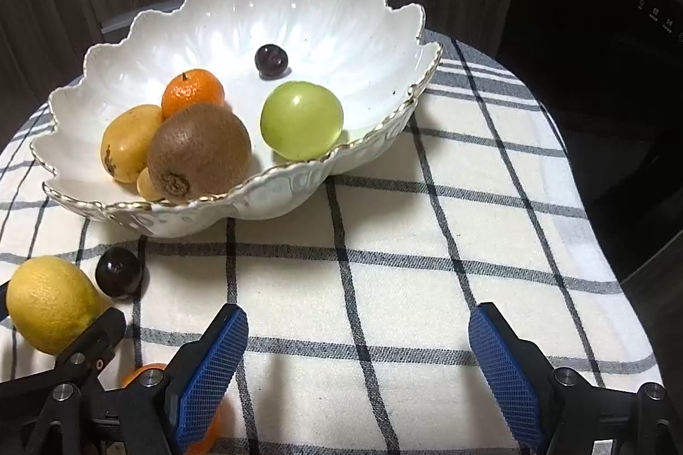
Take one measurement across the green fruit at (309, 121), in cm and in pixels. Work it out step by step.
Real size ≈ 4.7 cm
Edge pixels: (260, 121), (343, 121)
Size in pixels = 343 − 260 = 83 px
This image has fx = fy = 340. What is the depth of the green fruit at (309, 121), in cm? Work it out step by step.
Distance from the camera = focal length × real size / size in pixels = 340 × 4.7 / 83 = 19.3 cm
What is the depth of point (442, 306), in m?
0.16
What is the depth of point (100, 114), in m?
0.21
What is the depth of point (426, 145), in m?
0.23
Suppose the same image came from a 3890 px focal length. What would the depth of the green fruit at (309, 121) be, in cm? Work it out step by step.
Distance from the camera = focal length × real size / size in pixels = 3890 × 4.7 / 83 = 220.3 cm
